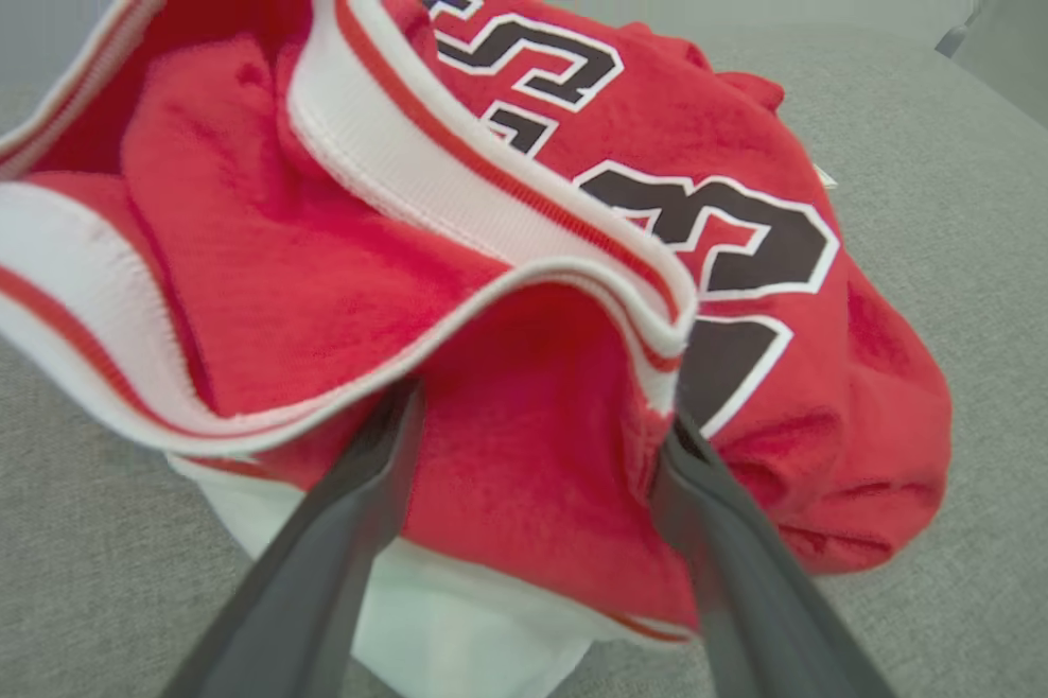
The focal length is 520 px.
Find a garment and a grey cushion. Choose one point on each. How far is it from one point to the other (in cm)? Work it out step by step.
Garment: at (589, 171), depth: about 15.3 cm
Grey cushion: at (37, 563), depth: about 12.2 cm
Gap in the image plane: about 17.5 cm
Depth gap = 15.3 - 12.2 = 3.1 cm
Straight-line distance = sqrt(gap in the image plane^2 + depth gap^2) = sqrt(17.5^2 + 3.1^2) = 17.8 cm
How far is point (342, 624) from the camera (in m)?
0.067
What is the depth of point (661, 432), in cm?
8.5
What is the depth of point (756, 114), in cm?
15.3
